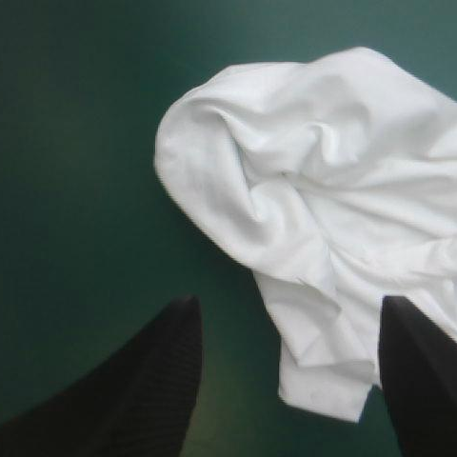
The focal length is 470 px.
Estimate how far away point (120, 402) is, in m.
0.072
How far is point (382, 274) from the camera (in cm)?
31.4
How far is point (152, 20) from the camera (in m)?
0.358
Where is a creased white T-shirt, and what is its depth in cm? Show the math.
Position in the image: (344, 180)
Edge pixels: (374, 384), (379, 54)
Size in pixels = sqrt((379 - 374)^2 + (384 - 54)^2) = 330 px
True size: about 22.2 cm
Depth = focal length * true size / size in pixels = 470 * 22.2 / 330 = 31.6 cm
